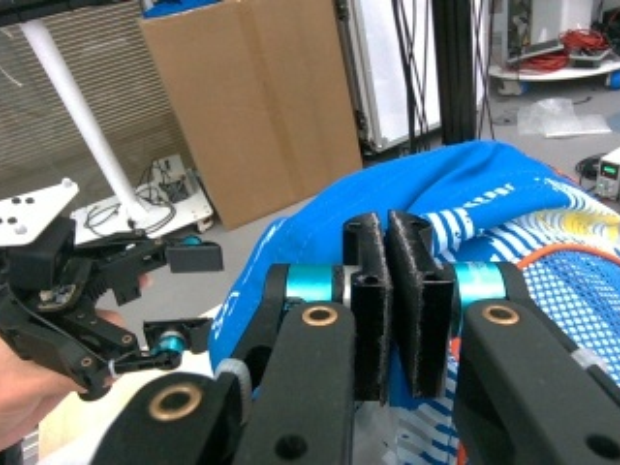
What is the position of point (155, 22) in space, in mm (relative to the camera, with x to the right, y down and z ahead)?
(-505, -693, 1416)

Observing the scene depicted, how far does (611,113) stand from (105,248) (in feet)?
8.126

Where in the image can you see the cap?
(510, 223)

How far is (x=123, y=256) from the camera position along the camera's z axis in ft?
1.039

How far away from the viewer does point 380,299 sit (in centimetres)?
8.1

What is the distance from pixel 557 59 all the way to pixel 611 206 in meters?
1.283

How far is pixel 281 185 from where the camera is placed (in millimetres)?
1841

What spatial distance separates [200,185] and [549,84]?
85.26 inches

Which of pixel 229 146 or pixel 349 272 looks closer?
pixel 349 272

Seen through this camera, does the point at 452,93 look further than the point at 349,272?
Yes

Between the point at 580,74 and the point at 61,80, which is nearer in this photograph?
the point at 61,80

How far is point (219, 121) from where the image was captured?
162.6 cm

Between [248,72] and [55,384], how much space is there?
58.51 inches

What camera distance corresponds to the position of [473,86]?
3.938 feet

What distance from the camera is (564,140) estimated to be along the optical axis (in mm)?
1930

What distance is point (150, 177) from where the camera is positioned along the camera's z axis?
2.236 metres

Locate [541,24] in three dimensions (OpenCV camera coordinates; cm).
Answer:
(139.7, -125.8, 243.0)

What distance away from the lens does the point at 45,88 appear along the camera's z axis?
7.406ft
